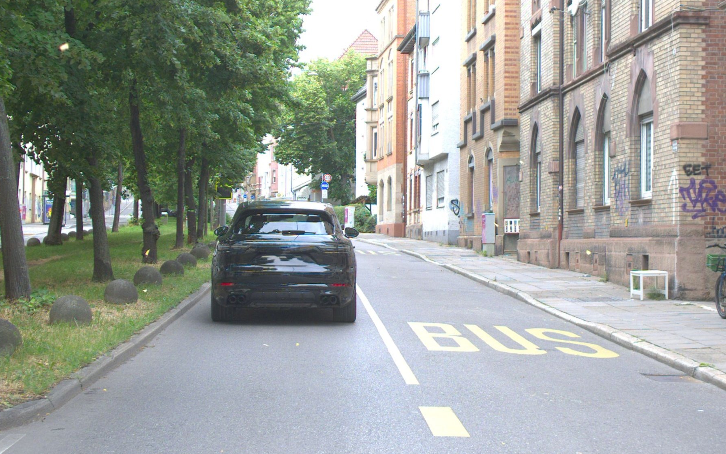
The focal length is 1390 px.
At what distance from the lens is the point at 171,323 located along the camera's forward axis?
690 inches

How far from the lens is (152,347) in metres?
15.4

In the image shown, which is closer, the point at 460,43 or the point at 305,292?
the point at 305,292

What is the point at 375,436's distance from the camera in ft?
31.4

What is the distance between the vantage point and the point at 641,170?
90.8 feet

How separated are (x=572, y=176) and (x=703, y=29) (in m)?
11.9

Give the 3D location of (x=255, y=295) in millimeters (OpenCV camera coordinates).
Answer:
(-1372, 864, 17739)

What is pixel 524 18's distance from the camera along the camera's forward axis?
44.2 m

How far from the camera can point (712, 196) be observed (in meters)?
24.2

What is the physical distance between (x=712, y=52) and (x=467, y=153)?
110ft

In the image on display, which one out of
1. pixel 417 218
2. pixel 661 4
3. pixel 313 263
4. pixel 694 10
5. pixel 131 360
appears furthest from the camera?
pixel 417 218

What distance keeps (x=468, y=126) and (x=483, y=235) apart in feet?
27.0

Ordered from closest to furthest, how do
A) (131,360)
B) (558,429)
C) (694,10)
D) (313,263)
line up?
1. (558,429)
2. (131,360)
3. (313,263)
4. (694,10)

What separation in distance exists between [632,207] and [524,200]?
16.3m

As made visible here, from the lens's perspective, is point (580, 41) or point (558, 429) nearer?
point (558, 429)

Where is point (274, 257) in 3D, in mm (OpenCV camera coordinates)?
(-1112, 384, 17444)

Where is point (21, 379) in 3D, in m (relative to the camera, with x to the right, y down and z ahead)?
(-2.70, 1.20, 11.00)

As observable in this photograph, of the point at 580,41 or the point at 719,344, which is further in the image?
the point at 580,41

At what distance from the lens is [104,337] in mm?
14459

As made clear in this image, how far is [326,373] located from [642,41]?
16.1 meters

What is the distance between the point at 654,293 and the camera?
79.5 feet

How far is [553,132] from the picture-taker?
3778 cm

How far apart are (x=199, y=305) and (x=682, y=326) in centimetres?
713
